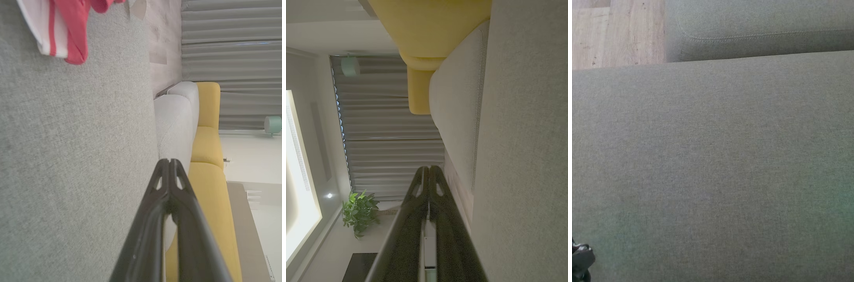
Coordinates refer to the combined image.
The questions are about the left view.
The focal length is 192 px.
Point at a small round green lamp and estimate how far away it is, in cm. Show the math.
Position in the image: (272, 124)
Endpoints: (272, 116), (272, 136)
Apparent size = 136 - 116 = 20 px
True size ~ 32.4 cm
Distance = focal length * true size / apparent size = 192 * 32.4 / 20 = 311.0 cm
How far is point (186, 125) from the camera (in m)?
1.194
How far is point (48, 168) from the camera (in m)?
0.131
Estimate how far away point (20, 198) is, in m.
0.113
